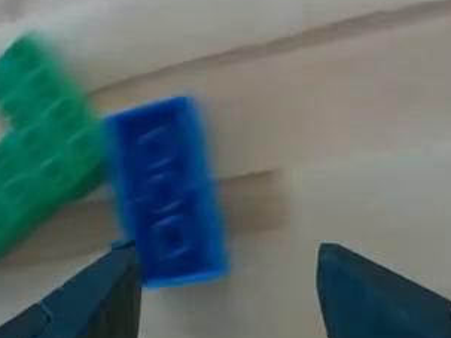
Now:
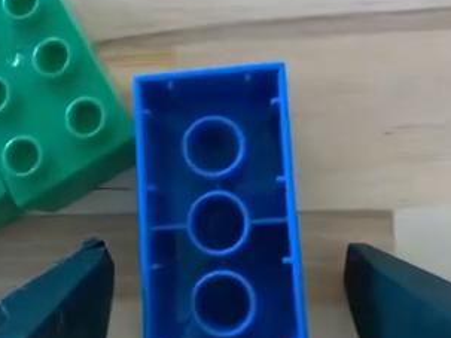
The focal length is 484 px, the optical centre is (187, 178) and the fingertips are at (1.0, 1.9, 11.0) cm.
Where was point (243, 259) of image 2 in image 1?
[181, 211]
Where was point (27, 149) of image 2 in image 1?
[53, 167]
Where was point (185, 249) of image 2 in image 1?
[148, 210]
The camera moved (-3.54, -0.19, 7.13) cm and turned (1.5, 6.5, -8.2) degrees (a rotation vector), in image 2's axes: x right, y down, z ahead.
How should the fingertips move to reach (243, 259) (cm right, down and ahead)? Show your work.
In image 1: (181, 211)
Lens distortion: small
With the camera's turn undone = (181, 211) rotated by (-1.5, -6.5, 8.2) degrees = (120, 219)
Shift in x = 120 − 243 = -123 px
Pixels from centre = 120 − 187 = -67 px
Depth = (focal length × move right − pixels from centre × move ahead) / shift = (484 × (-3.54) − (-67) × 7.13) / (-123) = (-1713.36 − (-477.71)) / (-123) = -1235.65 / (-123) = 10.0 cm
Right of the camera = (x − centre x) × depth / focal length = (243 − 187) × 10.0 / 484 = 1.2 cm
Down from the camera = (y − centre y) × depth / focal length = (259 − 178) × 10.0 / 484 = 1.7 cm
Offset = (right, down, depth) − fingertips = (1.2, 1.7, 10.0) − (1.0, 1.9, 11.0) = (0.2, -0.2, -1.0) cm
Between the fingers? yes
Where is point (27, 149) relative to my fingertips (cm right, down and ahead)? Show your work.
In image 1: (53, 167)
Lens distortion: small
With the camera's turn undone = (53, 167) rotated by (-1.5, -6.5, 8.2) degrees = (-6, 156)
Shift in x = -6 − 27 = -33 px
Pixels from centre = -6 − 187 = -193 px
Depth = (focal length × move right − pixels from centre × move ahead) / shift = (484 × (-3.54) − (-193) × 7.13) / (-33) = (-1713.36 − (-1376.09)) / (-33) = -337.27 / (-33) = 10.2 cm
Right of the camera = (x − centre x) × depth / focal length = (27 − 187) × 10.2 / 484 = -3.4 cm
Down from the camera = (y − centre y) × depth / focal length = (149 − 178) × 10.2 / 484 = -0.6 cm
Offset = (right, down, depth) − fingertips = (-3.4, -0.6, 10.2) − (1.0, 1.9, 11.0) = (-4.4, -2.5, -0.8) cm
Between the fingers? no
